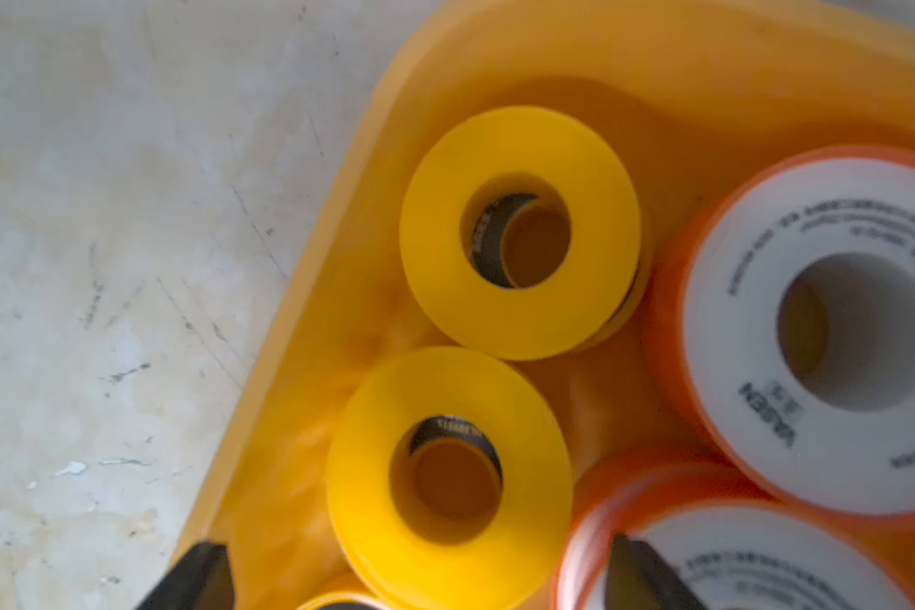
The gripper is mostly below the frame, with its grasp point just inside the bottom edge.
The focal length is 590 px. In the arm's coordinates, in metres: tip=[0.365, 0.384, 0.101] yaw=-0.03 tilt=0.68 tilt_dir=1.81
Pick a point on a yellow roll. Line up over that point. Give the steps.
Yellow roll: pixel (447, 434)
Where the gripper would land: (437, 507)
Offset right in the picture ~ 0.003 m
Offset up in the picture ~ 0.016 m
Picture right, in the arm's axes = (cos(yaw), sin(yaw)) = (cos(-0.03), sin(-0.03)) = (1.000, -0.030)
Picture up, in the arm's axes = (-sin(yaw), cos(yaw)) = (0.030, 1.000)
Move = offset right * picture right + offset up * picture up = 0.003 * (1.000, -0.030) + 0.016 * (0.030, 1.000) = (0.003, 0.016) m
Target = tip + move = (0.365, 0.384) + (0.003, 0.016) = (0.368, 0.400) m
Length of the move = sqrt(0.003**2 + 0.016**2) = 0.016 m
Lined up to begin with (within 0.02 m)? 0.016 < 0.02, so yes
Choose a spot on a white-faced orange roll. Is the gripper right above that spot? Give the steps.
White-faced orange roll: pixel (855, 335)
Where the gripper would land: (437, 507)
Offset right in the picture ~ 0.102 m
Offset up in the picture ~ 0.039 m
Picture right, in the arm's axes = (cos(yaw), sin(yaw)) = (cos(-0.03), sin(-0.03)) = (1.000, -0.030)
Picture up, in the arm's axes = (-sin(yaw), cos(yaw)) = (0.030, 1.000)
Move = offset right * picture right + offset up * picture up = 0.102 * (1.000, -0.030) + 0.039 * (0.030, 1.000) = (0.103, 0.036) m
Target = tip + move = (0.365, 0.384) + (0.103, 0.036) = (0.468, 0.420) m
Length of the move = sqrt(0.103**2 + 0.036**2) = 0.109 m
Lined up (within 0.02 m)? 0.109 >= 0.02, so no
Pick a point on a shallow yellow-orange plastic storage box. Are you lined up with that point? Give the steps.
Shallow yellow-orange plastic storage box: pixel (715, 73)
Where the gripper would land: (437, 507)
Offset right in the picture ~ 0.066 m
Offset up in the picture ~ 0.094 m
Picture right, in the arm's axes = (cos(yaw), sin(yaw)) = (cos(-0.03), sin(-0.03)) = (1.000, -0.030)
Picture up, in the arm's axes = (-sin(yaw), cos(yaw)) = (0.030, 1.000)
Move = offset right * picture right + offset up * picture up = 0.066 * (1.000, -0.030) + 0.094 * (0.030, 1.000) = (0.069, 0.092) m
Target = tip + move = (0.365, 0.384) + (0.069, 0.092) = (0.434, 0.476) m
Length of the move = sqrt(0.069**2 + 0.092**2) = 0.115 m
Lined up (within 0.02 m)? 0.115 >= 0.02, so no
